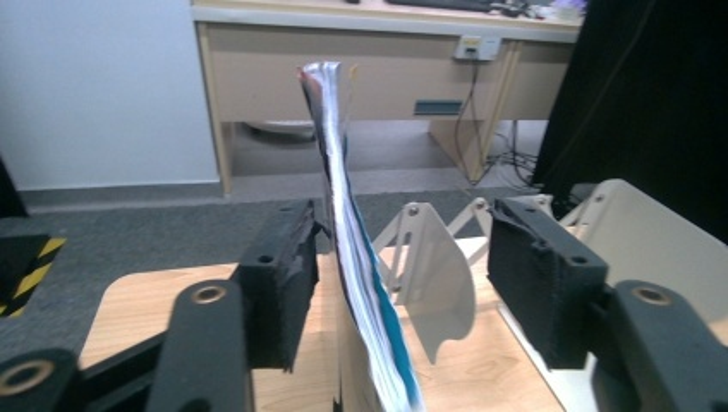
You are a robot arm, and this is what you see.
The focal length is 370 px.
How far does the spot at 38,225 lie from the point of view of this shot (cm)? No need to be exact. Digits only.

139

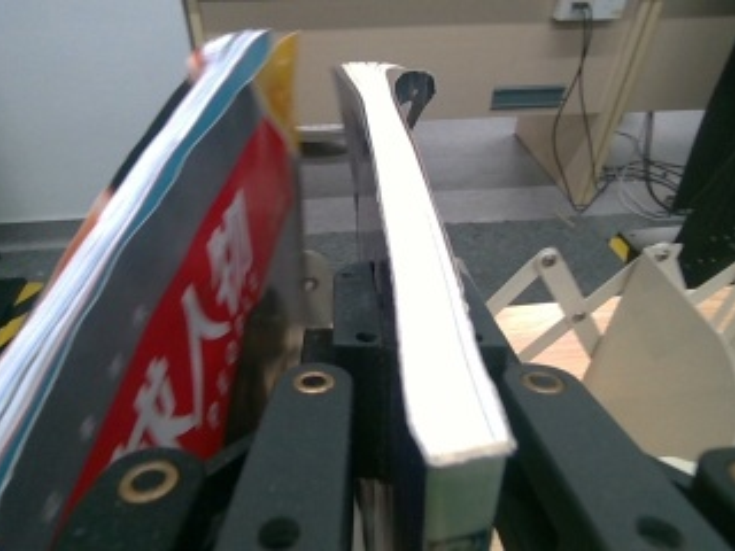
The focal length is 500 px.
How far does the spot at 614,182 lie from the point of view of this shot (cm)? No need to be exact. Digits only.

181

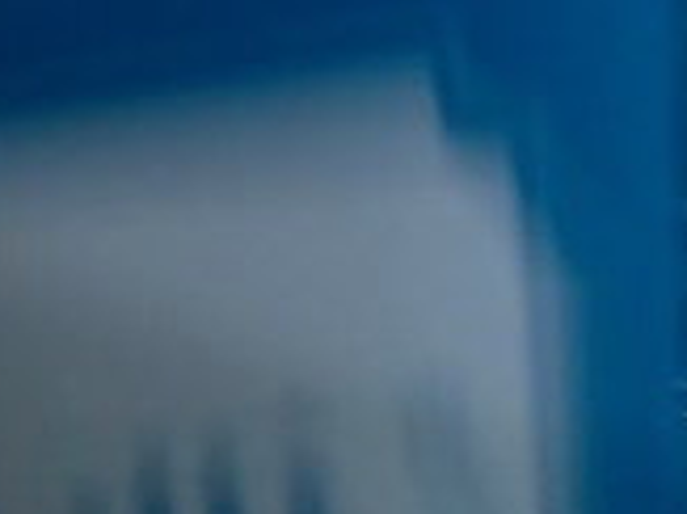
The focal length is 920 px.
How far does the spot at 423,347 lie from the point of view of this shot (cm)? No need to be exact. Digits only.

6

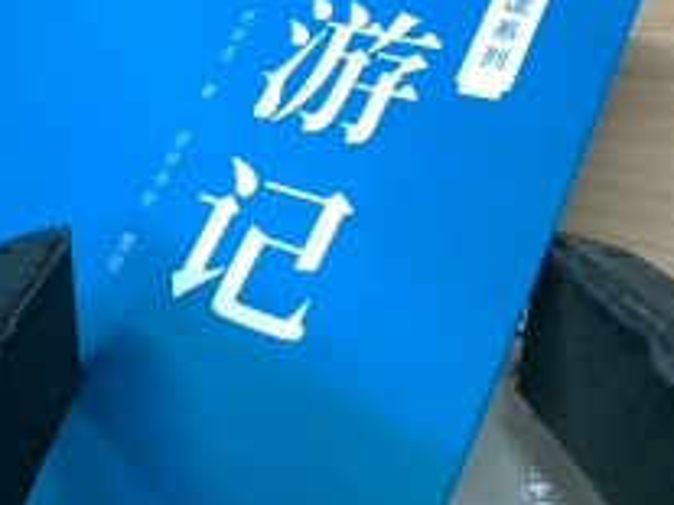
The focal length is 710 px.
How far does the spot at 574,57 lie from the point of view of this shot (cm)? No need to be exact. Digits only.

11

